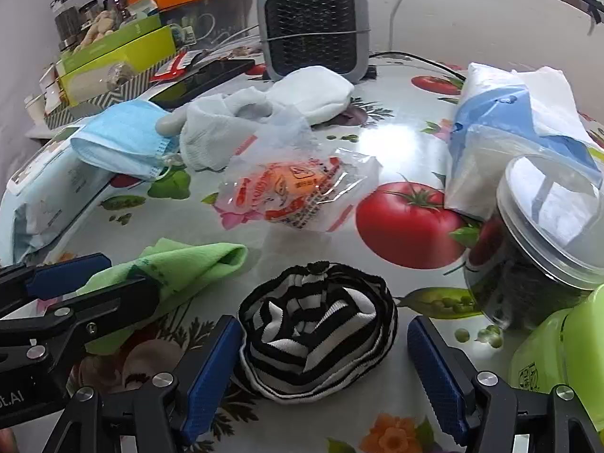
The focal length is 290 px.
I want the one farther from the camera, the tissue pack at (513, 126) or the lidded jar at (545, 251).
Farther: the tissue pack
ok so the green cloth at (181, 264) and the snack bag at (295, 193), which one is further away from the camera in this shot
The snack bag.
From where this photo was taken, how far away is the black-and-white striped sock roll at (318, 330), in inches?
Maybe 4.0 inches.
